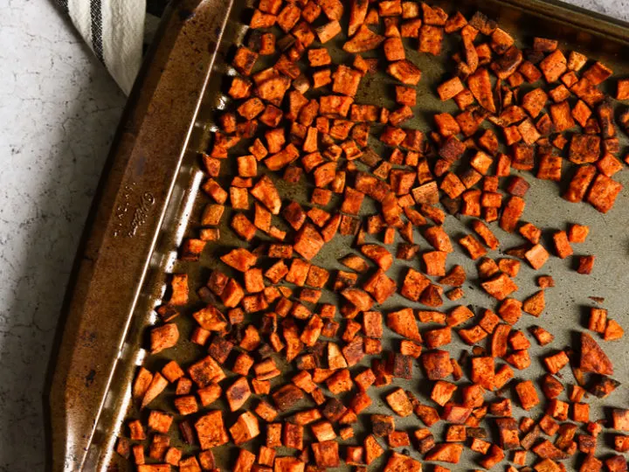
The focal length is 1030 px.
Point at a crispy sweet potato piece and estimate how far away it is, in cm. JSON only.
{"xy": [482, 89], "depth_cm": 56.6}
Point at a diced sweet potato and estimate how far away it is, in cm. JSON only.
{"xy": [604, 193], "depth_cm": 56.8}
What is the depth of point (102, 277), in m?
0.53
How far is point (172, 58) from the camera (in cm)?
53.2
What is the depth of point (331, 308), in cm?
55.8
